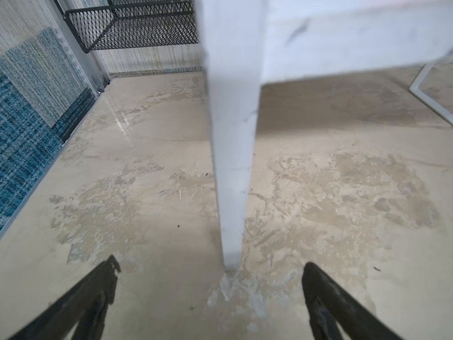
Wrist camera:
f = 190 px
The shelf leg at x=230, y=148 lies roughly 68 millimetres from the fingertips.
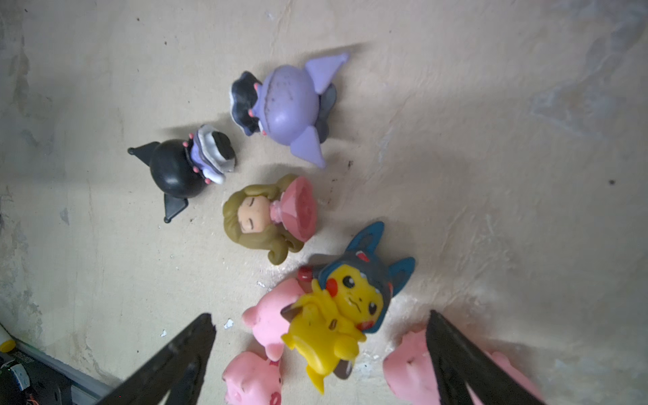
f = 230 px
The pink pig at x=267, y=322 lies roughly 64 millimetres from the fingertips.
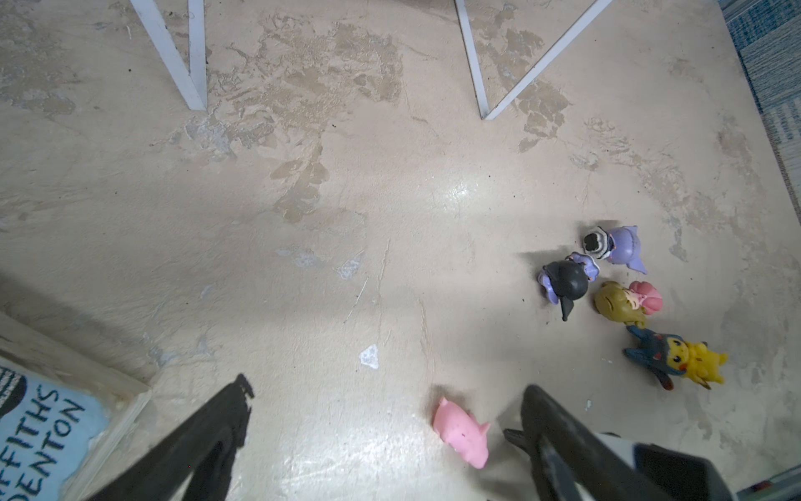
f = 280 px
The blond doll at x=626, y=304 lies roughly 296 millimetres from the fingertips.
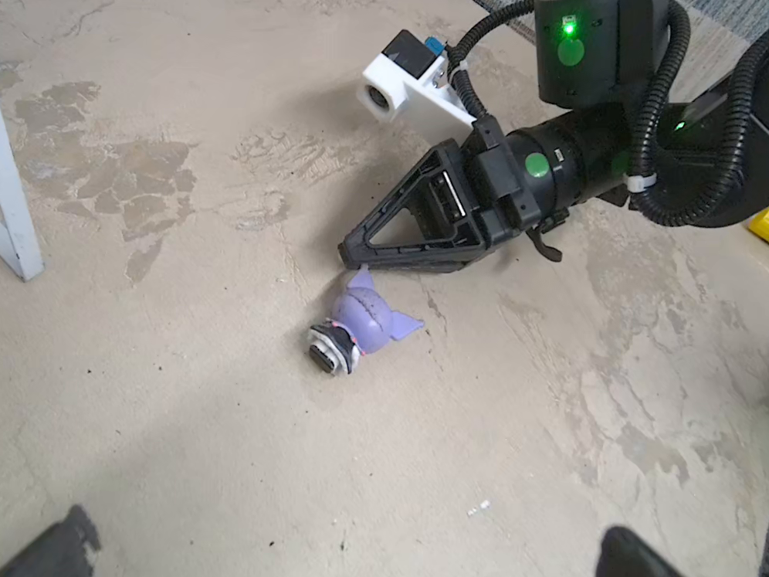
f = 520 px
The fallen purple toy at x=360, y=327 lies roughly 202 millimetres from the fingertips.
